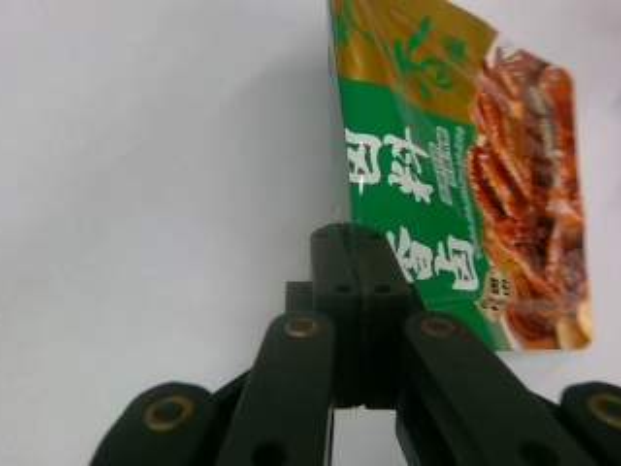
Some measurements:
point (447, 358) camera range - 7cm
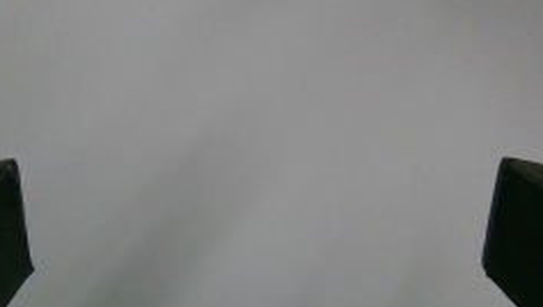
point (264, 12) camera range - 22cm
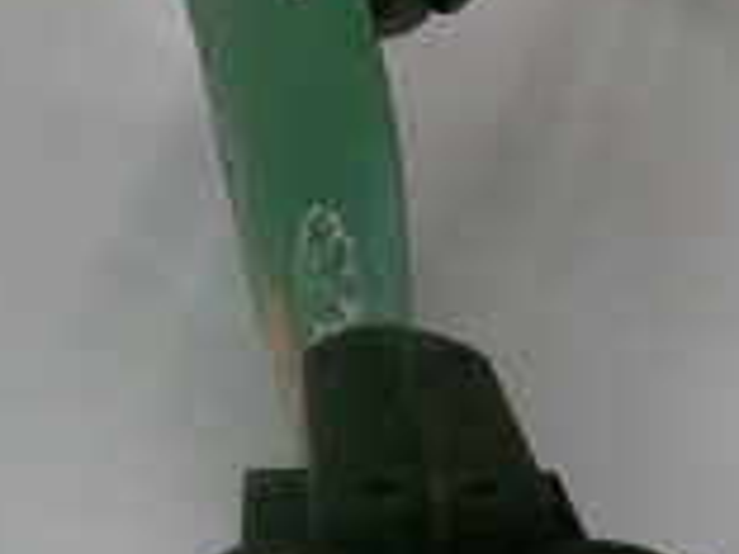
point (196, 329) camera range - 31cm
